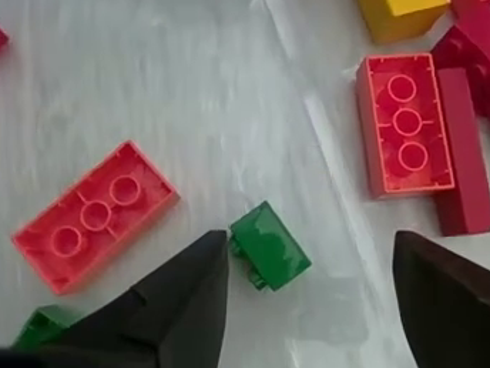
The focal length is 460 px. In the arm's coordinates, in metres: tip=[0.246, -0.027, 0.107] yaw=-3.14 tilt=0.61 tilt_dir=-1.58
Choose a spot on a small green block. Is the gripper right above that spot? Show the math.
Small green block: at (269, 244)
Where the gripper would land: (288, 268)
Gap right in the picture ≈ -0.007 m
Gap up in the picture ≈ 0.009 m
Picture right, in the arm's axes = (cos(yaw), sin(yaw)) = (cos(-3.14), sin(-3.14)) = (-1.000, -0.002)
Picture up, in the arm's axes = (-sin(yaw), cos(yaw)) = (0.002, -1.000)
Move = gap right × picture right + gap up × picture up = -0.007 × (-1.000, -0.002) + 0.009 × (0.002, -1.000) = (0.007, -0.009) m
New position = tip + move = (0.246, -0.027) + (0.007, -0.009) = (0.253, -0.036) m
Distance to move = √(0.007² + (-0.009)²) = 0.011 m
Lined up (within 0.02 m)? 0.011 < 0.02, so yes
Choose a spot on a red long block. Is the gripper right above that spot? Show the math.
Red long block: at (94, 216)
Where the gripper would land: (288, 268)
Gap right in the picture ≈ -0.082 m
Gap up in the picture ≈ 0.022 m
Picture right, in the arm's axes = (cos(yaw), sin(yaw)) = (cos(-3.14), sin(-3.14)) = (-1.000, -0.002)
Picture up, in the arm's axes = (-sin(yaw), cos(yaw)) = (0.002, -1.000)
Move = gap right × picture right + gap up × picture up = -0.082 × (-1.000, -0.002) + 0.022 × (0.002, -1.000) = (0.082, -0.022) m
New position = tip + move = (0.246, -0.027) + (0.082, -0.022) = (0.328, -0.049) m
Distance to move = √(0.082² + (-0.022)²) = 0.085 m
Lined up (within 0.02 m)? 0.085 ≥ 0.02, so no
